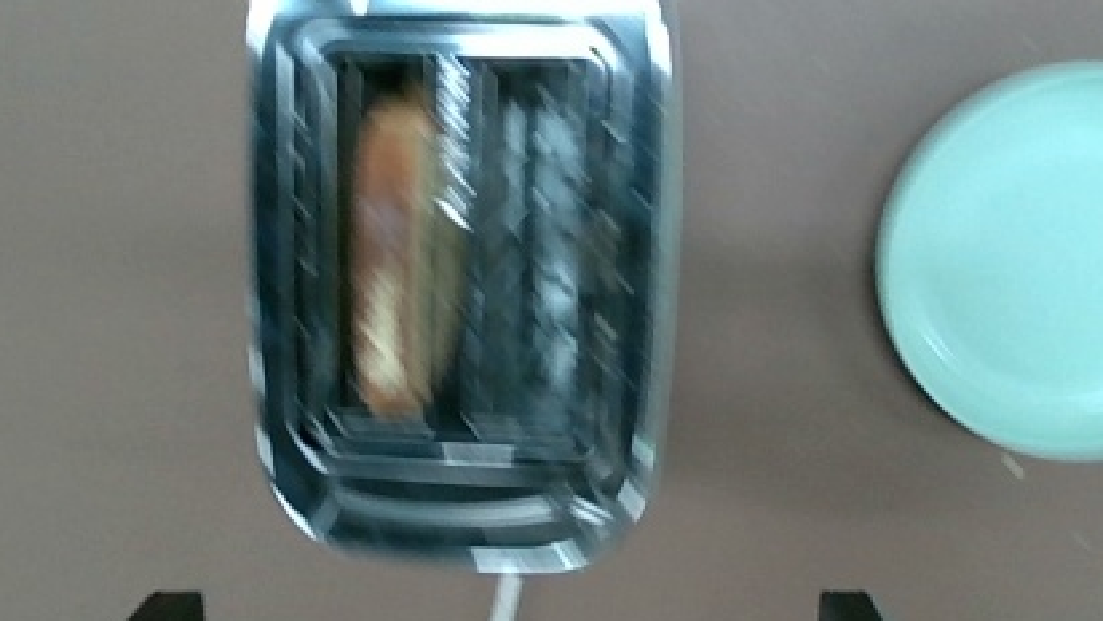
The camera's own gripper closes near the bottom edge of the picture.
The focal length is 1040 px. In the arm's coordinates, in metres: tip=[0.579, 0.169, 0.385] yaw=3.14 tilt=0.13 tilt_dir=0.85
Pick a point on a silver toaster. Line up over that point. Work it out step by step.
Silver toaster: at (456, 266)
Going straight down, the gripper lands at: (601, 286)
Gap right in the picture ~ -0.053 m
Gap up in the picture ~ 0.007 m
Picture right, in the arm's axes = (cos(yaw), sin(yaw)) = (cos(3.14), sin(3.14)) = (-1.000, 0.002)
Picture up, in the arm's axes = (-sin(yaw), cos(yaw)) = (-0.002, -1.000)
Move = gap right * picture right + gap up * picture up = -0.053 * (-1.000, 0.002) + 0.007 * (-0.002, -1.000) = (0.053, -0.007) m
Goal = tip + move = (0.579, 0.169) + (0.053, -0.007) = (0.632, 0.162) m
Length of the move = sqrt(0.053**2 + (-0.007)**2) = 0.053 m
Lined up to begin with (within 0.02 m)? 0.053 >= 0.02, so no
